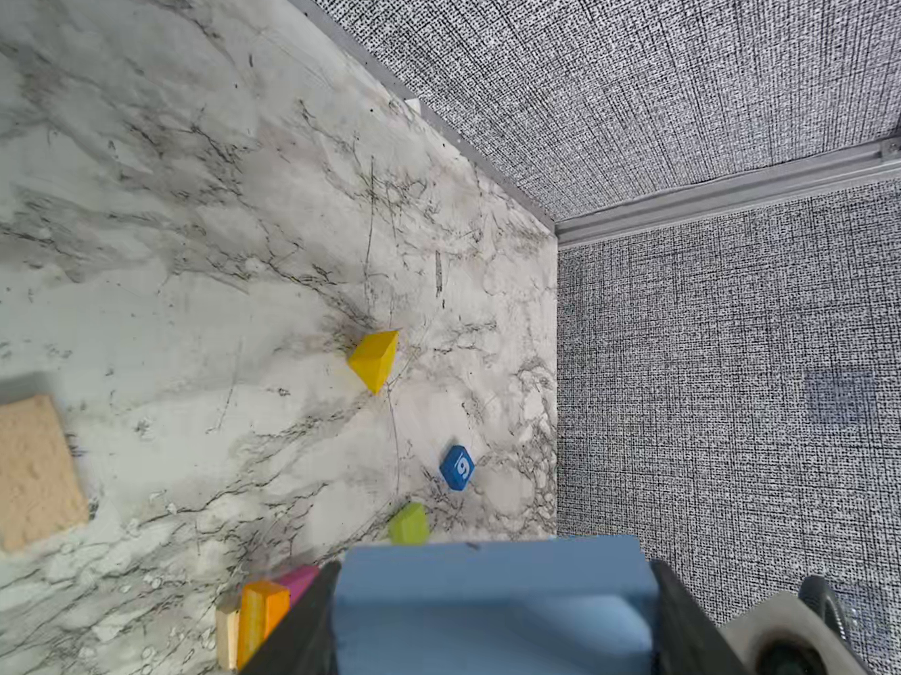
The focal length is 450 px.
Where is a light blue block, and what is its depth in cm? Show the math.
Location: (477, 631)
Endpoints: (335, 637), (654, 624)
Apparent size = √((654 − 335)² + (637 − 624)²) = 319 px
True size ≈ 5.7 cm
Distance = focal length × true size / apparent size = 450 × 5.7 / 319 = 8.0 cm
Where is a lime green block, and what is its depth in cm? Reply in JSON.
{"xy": [410, 530], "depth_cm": 39.0}
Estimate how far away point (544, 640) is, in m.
0.082
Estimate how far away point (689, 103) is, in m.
0.520
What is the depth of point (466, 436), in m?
0.492
